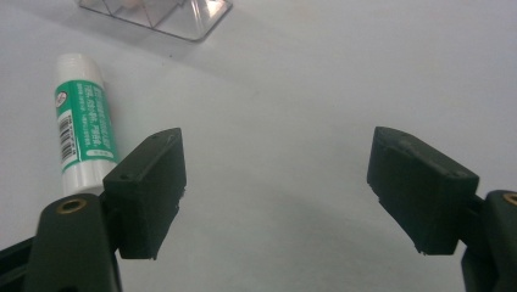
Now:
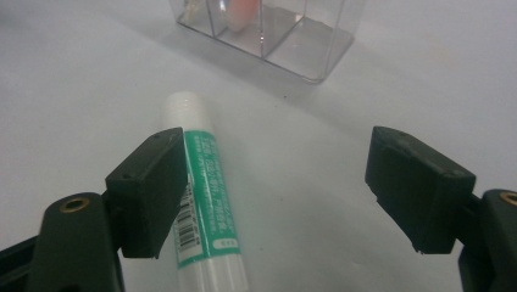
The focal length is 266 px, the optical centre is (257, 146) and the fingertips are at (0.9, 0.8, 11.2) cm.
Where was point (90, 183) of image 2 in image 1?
out of view
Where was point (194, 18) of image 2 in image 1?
[92, 1]
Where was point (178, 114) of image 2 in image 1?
[66, 69]
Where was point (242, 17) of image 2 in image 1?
out of view
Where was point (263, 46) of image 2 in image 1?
[151, 17]
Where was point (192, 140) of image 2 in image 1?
[74, 86]
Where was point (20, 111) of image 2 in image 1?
out of view
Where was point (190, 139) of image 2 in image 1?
[73, 86]
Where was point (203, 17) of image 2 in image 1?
[98, 1]
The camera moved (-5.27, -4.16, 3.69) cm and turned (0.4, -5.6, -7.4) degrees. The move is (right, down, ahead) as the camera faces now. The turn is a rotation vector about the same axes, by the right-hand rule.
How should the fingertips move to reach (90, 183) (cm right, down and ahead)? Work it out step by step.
In image 1: out of view, so can't triangulate
Depth ≈ 13.7 cm
Right of the camera = (x − centre x) × depth ÷ focal length = (90 − 257) × 13.7 ÷ 266 = -8.6 cm
Down from the camera = (y − centre y) × depth ÷ focal length = (183 − 146) × 13.7 ÷ 266 = 1.9 cm
From the fingertips = (right, down, depth) − fingertips = (-8.6, 1.9, 13.7) − (0.9, 0.8, 11.2) = (-9.5, 1.1, 2.5) cm
Between the fingers? no
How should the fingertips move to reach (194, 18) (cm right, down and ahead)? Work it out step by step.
In image 1: (92, 1)
Lens distortion: small
With the camera's turn undone = (92, 1) rotated by (-0.4, 5.6, 7.4) degrees = (145, -7)
Disparity in x = 145 − 194 = -49 px
Pixels from centre = 145 − 257 = -112 px
Depth = (focal length × move right − pixels from centre × move ahead) ÷ disparity = (266 × (-5.27) − (-112) × 3.69) ÷ (-49) = (-1401.82 − (-413.28)) ÷ (-49) = -988.54 ÷ (-49) = 20.2 cm
Right of the camera = (x − centre x) × depth ÷ focal length = (194 − 257) × 20.2 ÷ 266 = -4.8 cm
Down from the camera = (y − centre y) × depth ÷ focal length = (18 − 146) × 20.2 ÷ 266 = -9.7 cm
From the fingertips = (right, down, depth) − fingertips = (-4.8, -9.7, 20.2) − (0.9, 0.8, 11.2) = (-5.7, -10.5, 9.0) cm
Between the fingers? no
